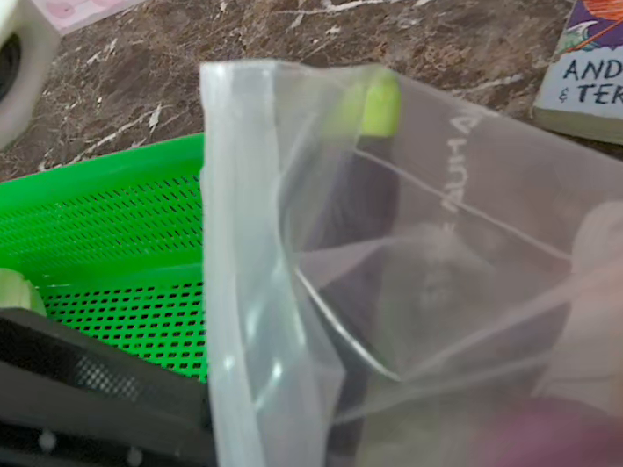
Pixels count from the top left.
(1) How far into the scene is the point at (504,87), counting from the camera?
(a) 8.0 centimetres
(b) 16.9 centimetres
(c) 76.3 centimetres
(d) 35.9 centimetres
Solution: d
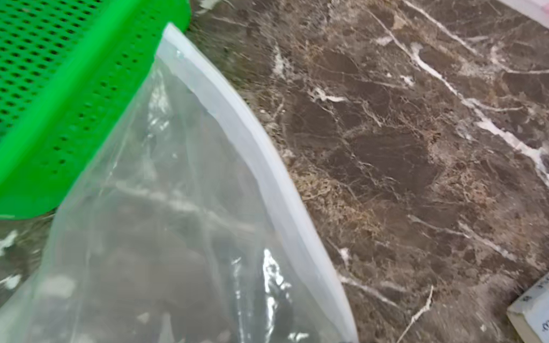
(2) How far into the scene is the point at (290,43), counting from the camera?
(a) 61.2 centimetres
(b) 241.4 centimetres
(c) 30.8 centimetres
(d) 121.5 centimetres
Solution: c
